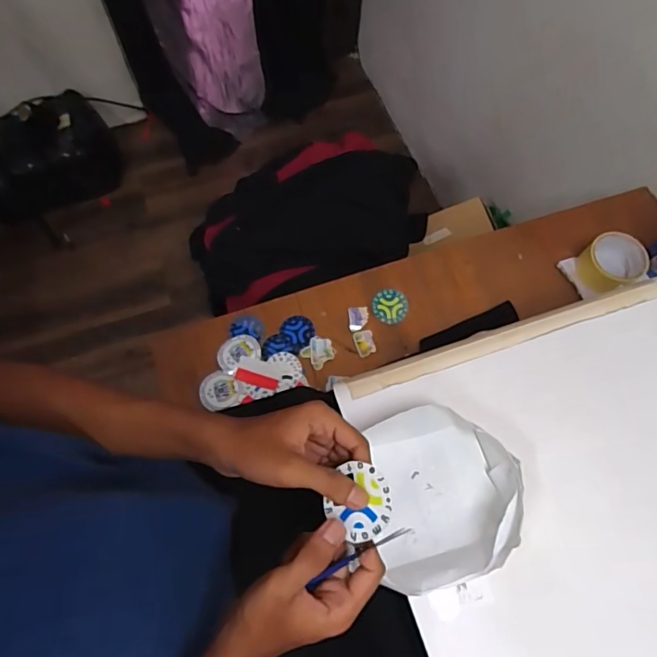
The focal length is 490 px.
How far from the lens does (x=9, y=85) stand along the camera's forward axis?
1.53m

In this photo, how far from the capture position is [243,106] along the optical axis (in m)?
1.95

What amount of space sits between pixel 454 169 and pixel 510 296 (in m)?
1.29

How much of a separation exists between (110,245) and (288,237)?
1051 mm

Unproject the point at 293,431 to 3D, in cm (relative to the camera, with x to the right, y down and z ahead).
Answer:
(-3.0, 8.3, 39.0)

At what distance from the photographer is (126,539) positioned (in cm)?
35.9

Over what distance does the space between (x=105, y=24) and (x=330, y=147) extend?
3.436 feet

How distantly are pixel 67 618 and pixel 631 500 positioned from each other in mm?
544

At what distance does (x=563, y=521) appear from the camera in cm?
53.7

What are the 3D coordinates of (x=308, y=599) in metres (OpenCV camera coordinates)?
(-0.017, 0.201, 0.361)

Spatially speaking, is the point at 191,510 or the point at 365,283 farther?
the point at 365,283

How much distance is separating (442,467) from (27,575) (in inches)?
15.91

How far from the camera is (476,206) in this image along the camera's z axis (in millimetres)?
1312

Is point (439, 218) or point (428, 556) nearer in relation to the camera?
point (428, 556)

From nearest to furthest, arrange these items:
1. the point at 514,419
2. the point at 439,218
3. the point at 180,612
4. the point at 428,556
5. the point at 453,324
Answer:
the point at 180,612, the point at 428,556, the point at 514,419, the point at 453,324, the point at 439,218

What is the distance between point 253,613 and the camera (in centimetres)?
34.8

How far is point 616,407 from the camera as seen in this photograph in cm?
57.3

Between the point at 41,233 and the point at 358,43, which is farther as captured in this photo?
the point at 358,43

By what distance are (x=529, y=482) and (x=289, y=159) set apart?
806mm

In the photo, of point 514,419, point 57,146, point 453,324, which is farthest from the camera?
point 57,146

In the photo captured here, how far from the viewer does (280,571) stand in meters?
0.35

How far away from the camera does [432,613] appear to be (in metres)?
0.50

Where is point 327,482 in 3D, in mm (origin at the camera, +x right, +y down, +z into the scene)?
(-3, 114, 363)
